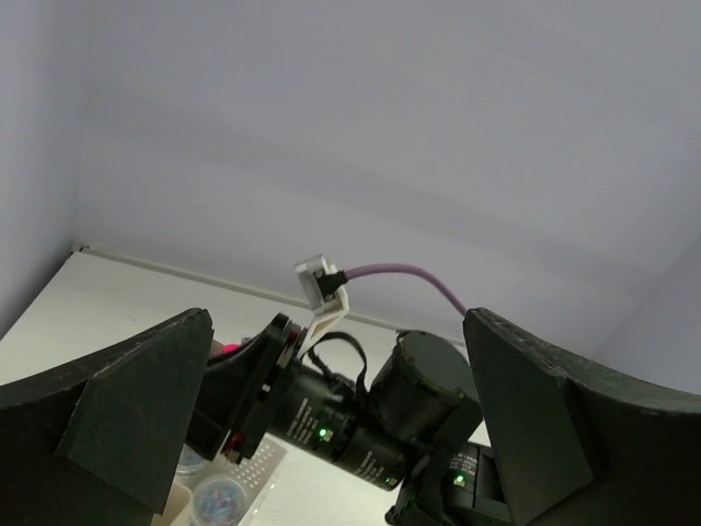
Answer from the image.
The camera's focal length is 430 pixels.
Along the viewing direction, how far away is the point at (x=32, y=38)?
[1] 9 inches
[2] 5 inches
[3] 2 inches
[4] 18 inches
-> [4] 18 inches
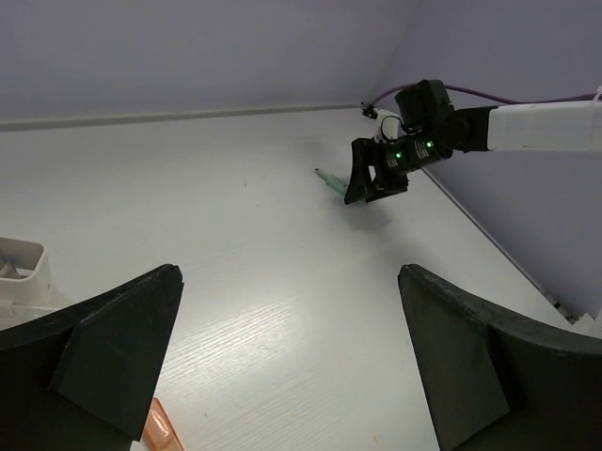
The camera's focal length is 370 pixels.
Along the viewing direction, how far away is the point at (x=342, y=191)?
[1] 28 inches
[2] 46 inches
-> [1] 28 inches
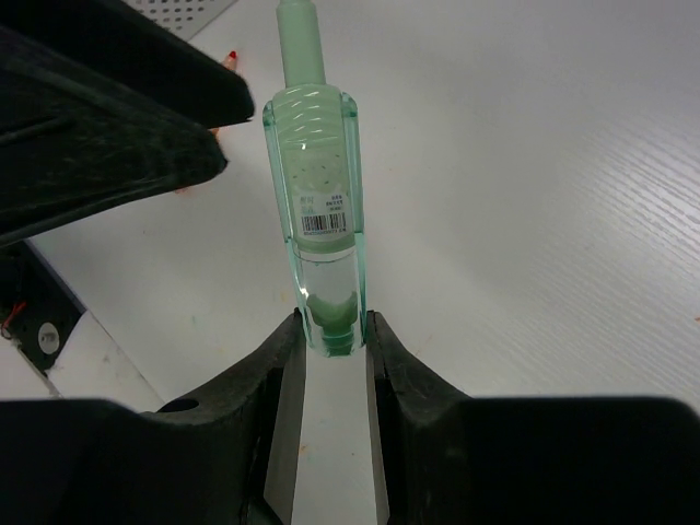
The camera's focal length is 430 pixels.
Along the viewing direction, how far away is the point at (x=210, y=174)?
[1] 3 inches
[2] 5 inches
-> [2] 5 inches
